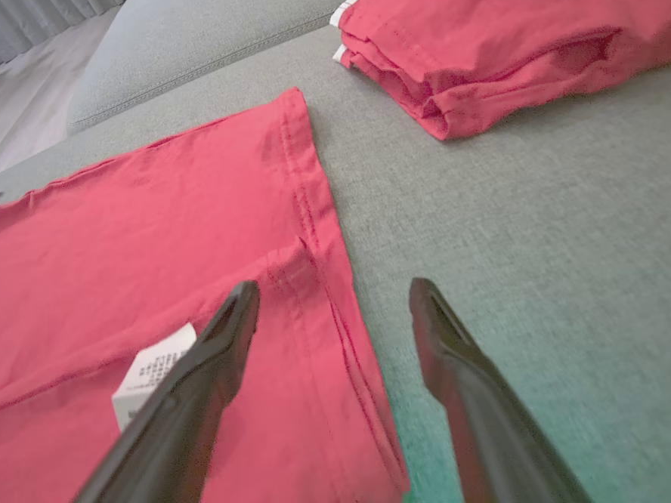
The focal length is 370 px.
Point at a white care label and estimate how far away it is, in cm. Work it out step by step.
Position in the image: (157, 358)
Edge pixels: (114, 412), (185, 324)
Apparent size = √((185 − 114)² + (412 − 324)²) = 113 px
Real size ≈ 4.0 cm
Depth = focal length × real size ÷ apparent size = 370 × 4.0 ÷ 113 = 13.1 cm
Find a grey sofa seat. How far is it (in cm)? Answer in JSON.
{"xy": [211, 9], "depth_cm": 53.5}
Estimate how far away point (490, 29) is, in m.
0.180
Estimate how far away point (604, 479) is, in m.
0.103
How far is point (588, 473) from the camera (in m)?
0.104
